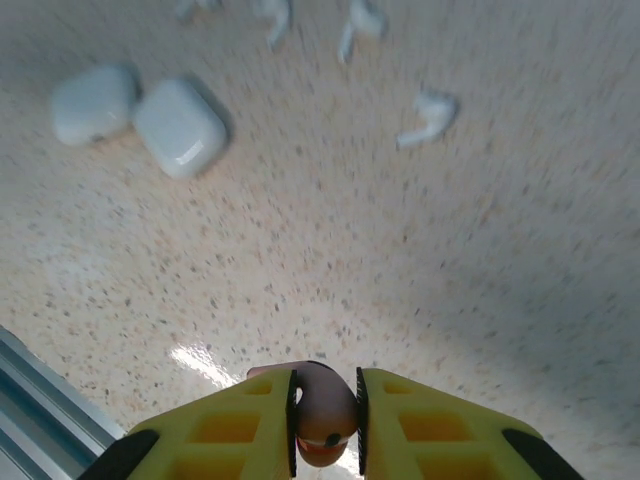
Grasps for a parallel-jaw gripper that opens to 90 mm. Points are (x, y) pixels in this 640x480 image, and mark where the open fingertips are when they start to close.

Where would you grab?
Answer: [[146, 167], [226, 93]]

